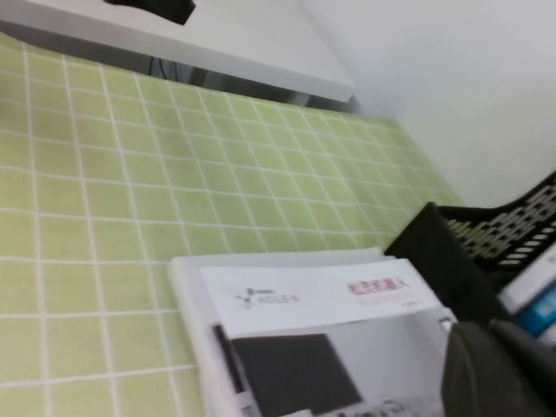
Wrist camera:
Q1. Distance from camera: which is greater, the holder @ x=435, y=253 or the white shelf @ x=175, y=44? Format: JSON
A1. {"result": "white shelf"}

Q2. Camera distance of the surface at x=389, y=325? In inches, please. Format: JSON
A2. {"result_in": 15.4}

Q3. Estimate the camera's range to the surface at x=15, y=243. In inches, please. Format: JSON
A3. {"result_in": 14.6}

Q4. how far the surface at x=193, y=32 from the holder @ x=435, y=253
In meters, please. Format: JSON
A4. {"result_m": 0.454}

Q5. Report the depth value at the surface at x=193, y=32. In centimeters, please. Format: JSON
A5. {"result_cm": 71.9}

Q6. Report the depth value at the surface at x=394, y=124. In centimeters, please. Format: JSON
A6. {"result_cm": 82.3}

